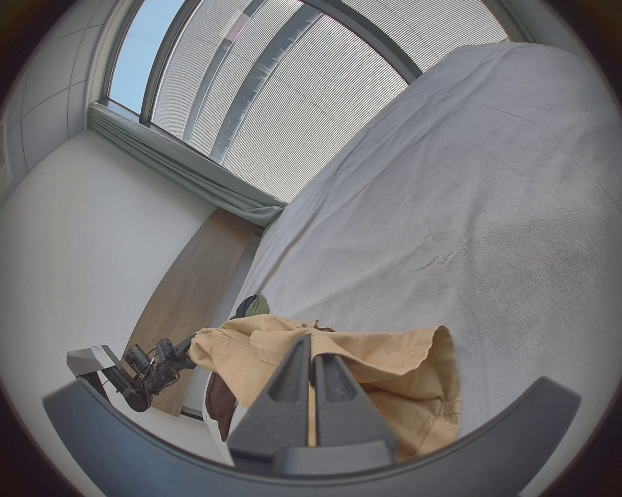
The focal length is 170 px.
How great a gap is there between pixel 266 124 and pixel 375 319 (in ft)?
4.17

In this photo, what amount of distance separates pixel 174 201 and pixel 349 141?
140.7 centimetres

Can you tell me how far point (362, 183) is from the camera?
44.7 cm

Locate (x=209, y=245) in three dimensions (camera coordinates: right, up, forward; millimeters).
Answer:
(-746, 26, 1128)

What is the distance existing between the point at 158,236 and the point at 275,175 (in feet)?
3.19

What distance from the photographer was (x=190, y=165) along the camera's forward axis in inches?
41.16

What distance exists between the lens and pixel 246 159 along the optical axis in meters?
1.14

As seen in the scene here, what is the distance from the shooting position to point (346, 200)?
0.48 metres

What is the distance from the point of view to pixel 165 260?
89.7 cm

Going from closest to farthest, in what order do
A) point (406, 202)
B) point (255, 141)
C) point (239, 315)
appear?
point (406, 202) → point (239, 315) → point (255, 141)

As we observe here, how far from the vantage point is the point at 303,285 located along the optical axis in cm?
42.2

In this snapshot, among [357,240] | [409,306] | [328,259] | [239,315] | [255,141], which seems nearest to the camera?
[409,306]

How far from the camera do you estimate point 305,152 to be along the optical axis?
1084 mm

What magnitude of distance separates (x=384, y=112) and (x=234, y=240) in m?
1.31

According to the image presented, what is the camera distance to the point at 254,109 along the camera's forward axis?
896 mm

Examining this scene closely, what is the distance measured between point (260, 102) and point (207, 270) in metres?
1.19

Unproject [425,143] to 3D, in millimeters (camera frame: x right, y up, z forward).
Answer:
(260, 237, 295)

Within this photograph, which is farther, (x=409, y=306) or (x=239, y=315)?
(x=239, y=315)

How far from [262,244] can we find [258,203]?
35.0 centimetres

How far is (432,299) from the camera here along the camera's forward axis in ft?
0.52

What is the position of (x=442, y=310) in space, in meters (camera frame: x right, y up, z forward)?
(0.140, -0.066, 0.144)

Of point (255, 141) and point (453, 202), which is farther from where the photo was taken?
point (255, 141)

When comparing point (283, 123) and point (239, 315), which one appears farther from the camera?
point (283, 123)
